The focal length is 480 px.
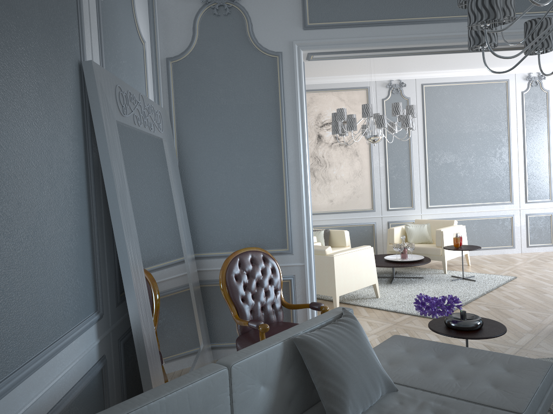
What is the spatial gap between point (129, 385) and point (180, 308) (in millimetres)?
532

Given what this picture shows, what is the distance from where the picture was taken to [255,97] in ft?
11.2

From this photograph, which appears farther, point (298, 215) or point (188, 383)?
point (298, 215)

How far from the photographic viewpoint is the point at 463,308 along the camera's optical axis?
4441 mm

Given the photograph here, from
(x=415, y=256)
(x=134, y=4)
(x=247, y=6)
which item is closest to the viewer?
(x=134, y=4)

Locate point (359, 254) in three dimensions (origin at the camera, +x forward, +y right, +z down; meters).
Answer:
(4.75, 0.82, 0.55)

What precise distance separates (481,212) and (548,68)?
232 cm

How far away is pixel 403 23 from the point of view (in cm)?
339

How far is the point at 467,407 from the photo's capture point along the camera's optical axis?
5.98 ft

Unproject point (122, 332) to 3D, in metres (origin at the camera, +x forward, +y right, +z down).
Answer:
(2.25, -0.72, 0.63)

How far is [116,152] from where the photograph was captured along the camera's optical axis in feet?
6.65

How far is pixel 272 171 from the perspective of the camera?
3422mm

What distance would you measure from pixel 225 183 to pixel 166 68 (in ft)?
3.00

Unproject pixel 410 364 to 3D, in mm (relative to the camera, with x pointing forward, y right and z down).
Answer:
(2271, 634, 789)

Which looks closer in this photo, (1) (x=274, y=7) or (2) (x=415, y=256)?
(1) (x=274, y=7)

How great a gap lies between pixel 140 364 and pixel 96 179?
79cm

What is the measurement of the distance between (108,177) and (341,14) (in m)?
2.22

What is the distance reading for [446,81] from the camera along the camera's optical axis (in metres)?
7.03

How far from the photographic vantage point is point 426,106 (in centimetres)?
704

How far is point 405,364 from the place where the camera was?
2.28 m

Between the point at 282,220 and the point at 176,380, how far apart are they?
204 centimetres

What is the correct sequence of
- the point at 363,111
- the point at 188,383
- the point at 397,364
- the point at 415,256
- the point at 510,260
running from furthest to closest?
1. the point at 510,260
2. the point at 415,256
3. the point at 363,111
4. the point at 397,364
5. the point at 188,383

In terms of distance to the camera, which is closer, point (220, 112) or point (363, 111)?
point (220, 112)
